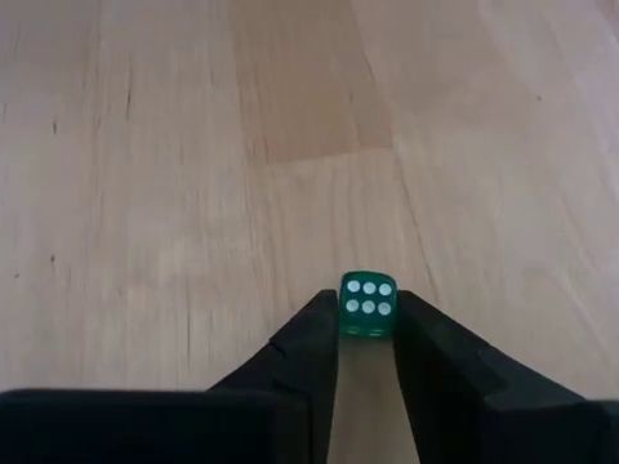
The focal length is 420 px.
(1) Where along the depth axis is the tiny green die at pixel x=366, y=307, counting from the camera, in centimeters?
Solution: Close to 9.8 cm.
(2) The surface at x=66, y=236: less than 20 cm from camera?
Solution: Yes
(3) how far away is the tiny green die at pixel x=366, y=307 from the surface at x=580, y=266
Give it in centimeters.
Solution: approx 7.0 cm
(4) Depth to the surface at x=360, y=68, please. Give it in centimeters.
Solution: Close to 14.9 cm.
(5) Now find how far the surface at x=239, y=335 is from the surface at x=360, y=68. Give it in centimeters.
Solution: Best guess: 10.1 cm.
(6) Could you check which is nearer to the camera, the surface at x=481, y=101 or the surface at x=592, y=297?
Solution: The surface at x=592, y=297 is nearer the lens.
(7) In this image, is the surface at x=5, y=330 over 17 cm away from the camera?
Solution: No
